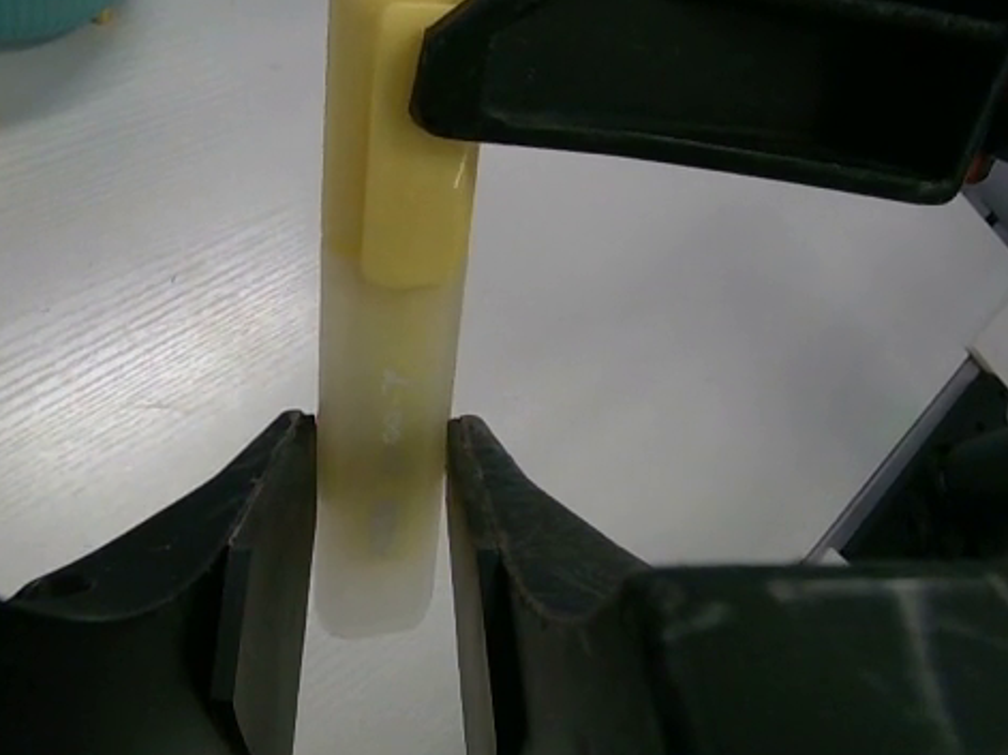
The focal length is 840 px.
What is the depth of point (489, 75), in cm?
11.2
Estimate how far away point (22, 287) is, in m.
0.32
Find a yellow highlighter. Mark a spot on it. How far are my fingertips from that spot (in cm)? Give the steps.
Where the fingertips would meet: at (382, 428), depth ≈ 14.9 cm
Yellow highlighter: at (396, 185), depth ≈ 12.2 cm
Ahead = object depth - fingertip depth = 12.2 - 14.9 = -2.7 cm
Right of the fingertips ≈ 0.3 cm
Down from the fingertips ≈ -3.8 cm
Distance = √(ahead² + right² + down²) = √((-2.7)² + 0.3² + (-3.8)²) = 4.7 cm
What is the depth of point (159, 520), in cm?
9.5
